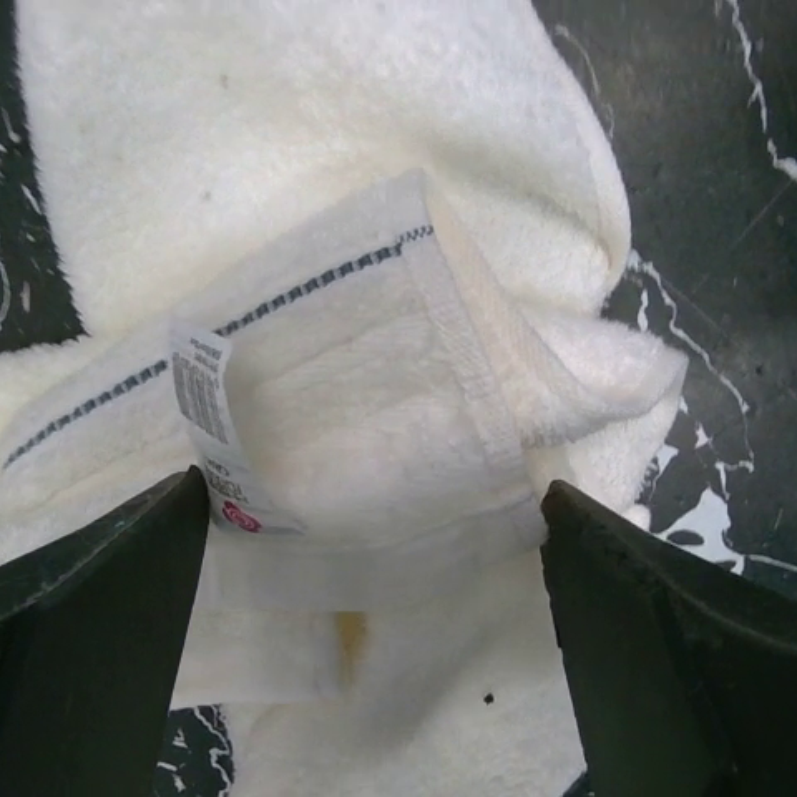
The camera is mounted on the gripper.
Operator: How far off are the gripper fingertips from the towel at (326, 158)? Use cm. Roughly is fine. Write numbers in words.
Robot: seven centimetres
Operator: The tag at (243, 507), relative to the gripper: left side or right side?
Robot: left
